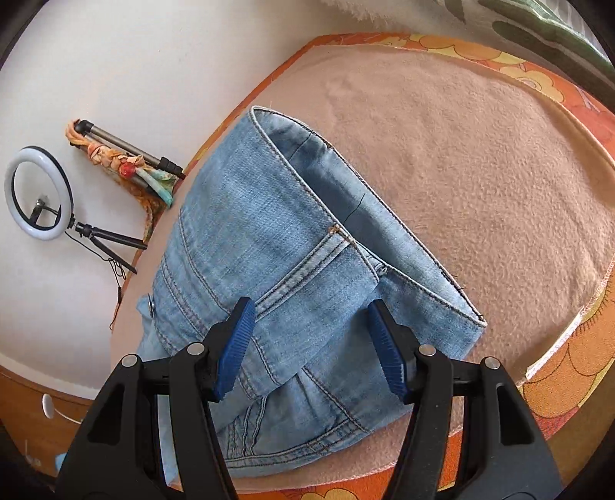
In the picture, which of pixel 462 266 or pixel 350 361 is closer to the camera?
pixel 462 266

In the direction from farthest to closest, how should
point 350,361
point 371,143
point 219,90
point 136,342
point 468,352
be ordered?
1. point 219,90
2. point 136,342
3. point 371,143
4. point 350,361
5. point 468,352

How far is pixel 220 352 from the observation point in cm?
7.6

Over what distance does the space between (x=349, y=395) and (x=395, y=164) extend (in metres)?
0.148

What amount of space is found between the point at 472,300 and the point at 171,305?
0.610 feet

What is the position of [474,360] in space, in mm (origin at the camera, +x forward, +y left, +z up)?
(79, -76, -54)

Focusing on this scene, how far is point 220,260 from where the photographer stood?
131 millimetres

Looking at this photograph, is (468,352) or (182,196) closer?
(468,352)

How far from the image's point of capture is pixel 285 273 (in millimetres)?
123

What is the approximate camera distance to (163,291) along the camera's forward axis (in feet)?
0.499

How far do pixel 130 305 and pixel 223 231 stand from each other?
0.543 m

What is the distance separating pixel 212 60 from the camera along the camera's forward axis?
35.7cm

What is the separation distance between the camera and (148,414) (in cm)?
4.8

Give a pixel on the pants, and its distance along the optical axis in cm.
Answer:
[277,246], 12.1 cm

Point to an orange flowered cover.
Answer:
[569, 377]

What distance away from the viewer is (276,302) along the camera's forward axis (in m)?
0.127

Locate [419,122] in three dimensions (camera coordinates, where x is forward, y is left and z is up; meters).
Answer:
(0.144, -0.082, 0.089)

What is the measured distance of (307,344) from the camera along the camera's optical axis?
0.413 feet

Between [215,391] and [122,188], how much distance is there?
2.017 feet
